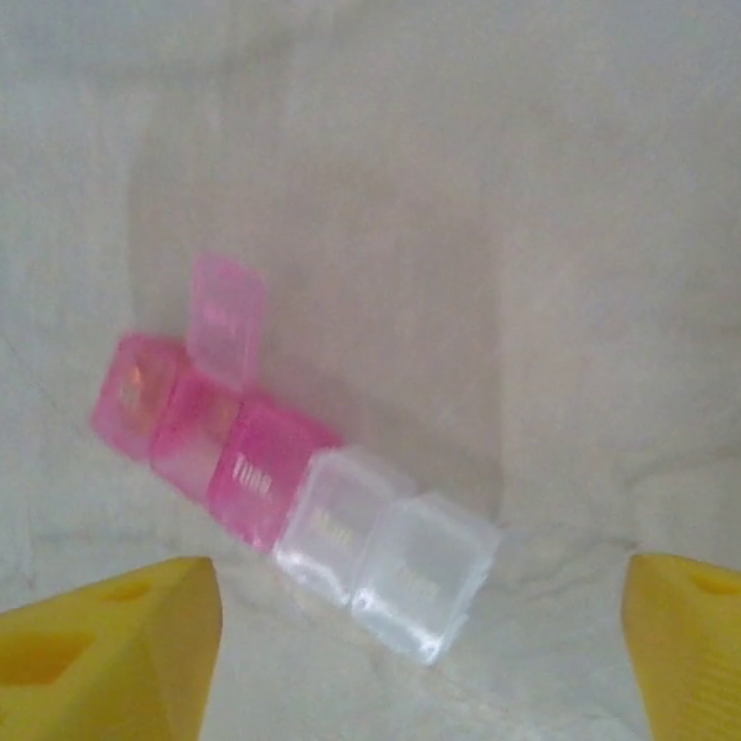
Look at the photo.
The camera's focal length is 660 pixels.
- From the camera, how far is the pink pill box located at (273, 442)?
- roughly 7.8 in
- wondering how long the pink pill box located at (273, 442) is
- roughly 1.7 in
